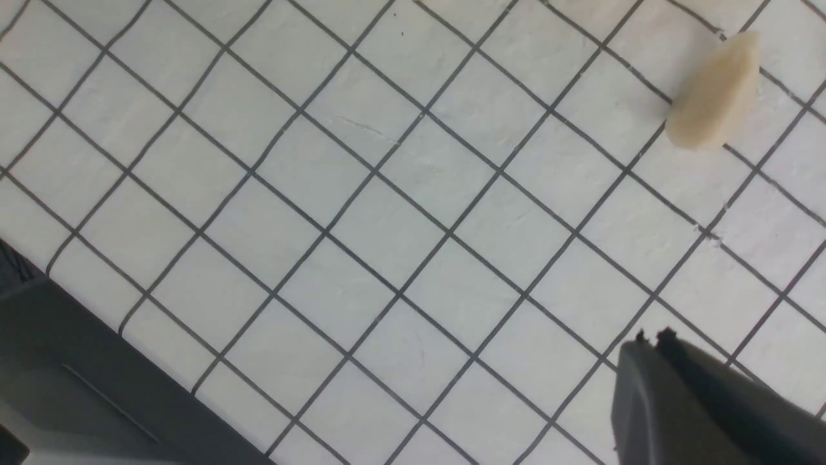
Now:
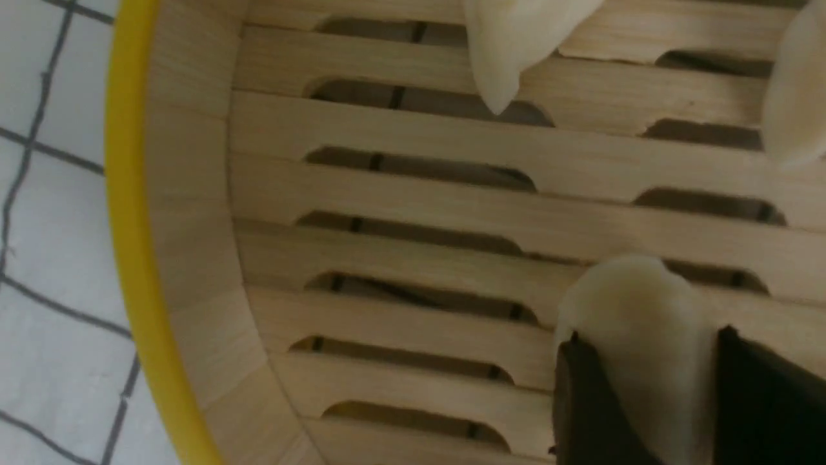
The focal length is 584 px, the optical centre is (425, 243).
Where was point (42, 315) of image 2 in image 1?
out of view
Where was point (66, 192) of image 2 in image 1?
out of view
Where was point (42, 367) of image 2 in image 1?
out of view
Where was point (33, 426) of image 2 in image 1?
out of view
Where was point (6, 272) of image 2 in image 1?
out of view
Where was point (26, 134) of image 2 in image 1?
out of view
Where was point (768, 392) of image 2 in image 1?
on the gripper
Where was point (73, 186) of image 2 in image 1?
out of view
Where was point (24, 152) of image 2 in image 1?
out of view
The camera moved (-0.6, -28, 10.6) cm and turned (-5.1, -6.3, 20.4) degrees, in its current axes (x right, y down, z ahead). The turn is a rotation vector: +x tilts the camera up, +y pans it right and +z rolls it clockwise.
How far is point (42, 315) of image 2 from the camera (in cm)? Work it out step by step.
Match in image 1: out of view, so can't triangulate
Depth ≈ 18.1 cm
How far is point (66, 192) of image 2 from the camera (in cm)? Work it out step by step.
Match in image 1: out of view, so can't triangulate
Depth ≈ 17.9 cm
